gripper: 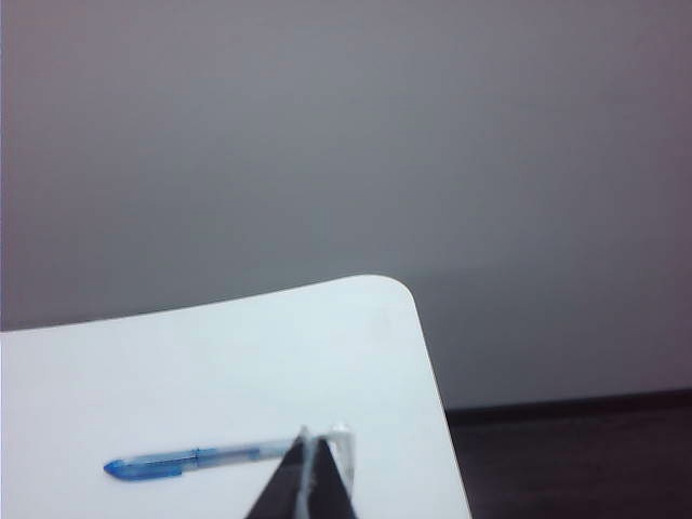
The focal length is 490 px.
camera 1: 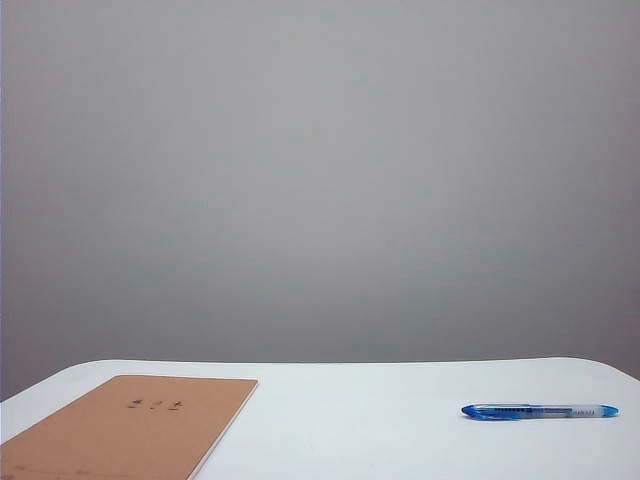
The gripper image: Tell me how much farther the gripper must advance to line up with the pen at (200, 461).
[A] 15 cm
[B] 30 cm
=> A
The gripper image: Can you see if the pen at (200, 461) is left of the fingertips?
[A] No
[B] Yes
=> B
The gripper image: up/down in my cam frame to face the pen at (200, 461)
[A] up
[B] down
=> B
